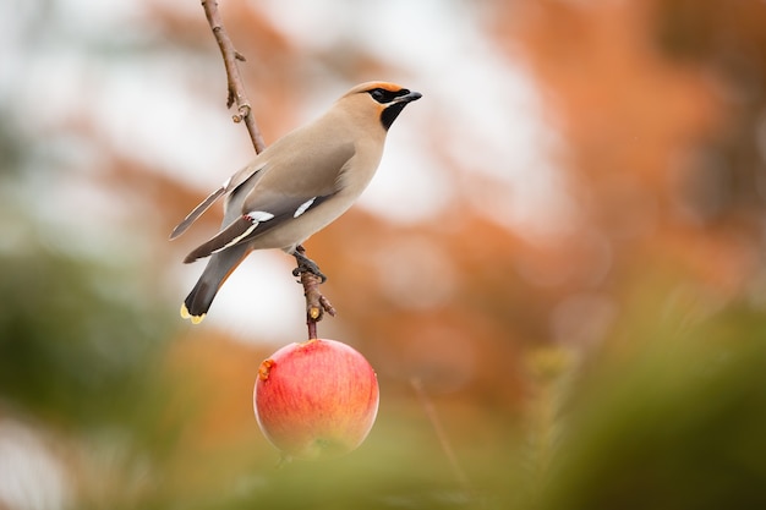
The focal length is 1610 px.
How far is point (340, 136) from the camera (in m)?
0.974
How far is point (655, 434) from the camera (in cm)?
48.6
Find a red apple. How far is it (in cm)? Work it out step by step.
Position in the image: (316, 399)
Endpoints: (255, 407), (377, 390)
Size in the image = sqrt((377 - 255)^2 + (407 - 390)^2) = 123 px
True size: about 6.7 cm
Distance from the camera = focal length * true size / size in the image = 1610 * 6.7 / 123 = 87.7 cm
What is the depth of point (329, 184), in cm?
95.1
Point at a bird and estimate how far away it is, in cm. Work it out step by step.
Position in the image: (295, 188)
Endpoints: (182, 303), (405, 88)
Size in the image = sqrt((405 - 182)^2 + (303 - 88)^2) = 310 px
True size: about 18.1 cm
Distance from the camera = focal length * true size / size in the image = 1610 * 18.1 / 310 = 94.0 cm
